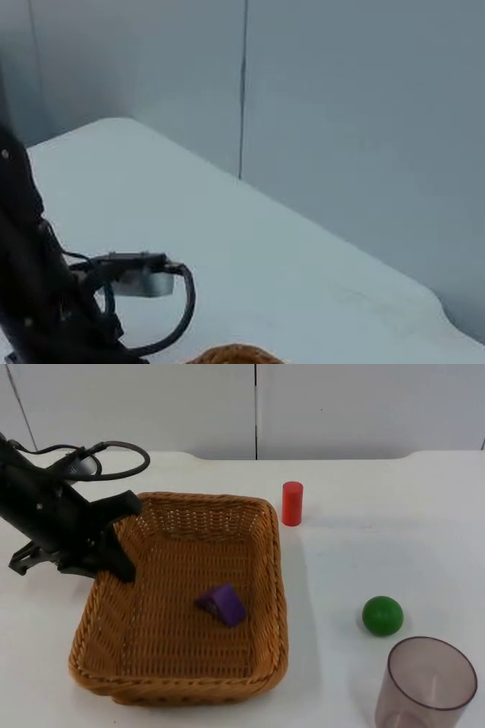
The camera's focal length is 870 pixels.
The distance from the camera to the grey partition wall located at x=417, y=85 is 80 cm.
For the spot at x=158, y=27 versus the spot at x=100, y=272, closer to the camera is the spot at x=100, y=272.
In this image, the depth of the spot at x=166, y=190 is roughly 101 cm.
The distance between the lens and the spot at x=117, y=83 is 116 cm.
